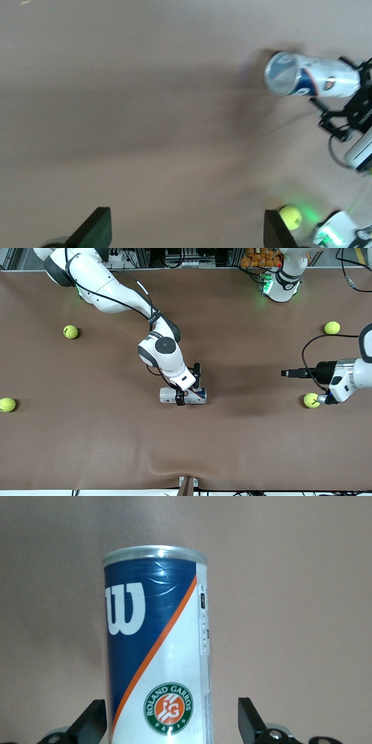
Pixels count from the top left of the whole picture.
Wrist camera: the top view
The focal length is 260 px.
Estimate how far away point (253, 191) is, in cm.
66.7
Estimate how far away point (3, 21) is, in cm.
27.3
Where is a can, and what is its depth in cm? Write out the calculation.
Pixel: (313, 78)
Opposite edges: (311, 96), (313, 56)
Size in pixels = √((313 - 311)² + (96 - 56)²) = 40 px
Physical size ≈ 7.2 cm
Depth = focal length × physical size / size in pixels = 260 × 7.2 / 40 = 46.8 cm
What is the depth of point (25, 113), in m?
0.325
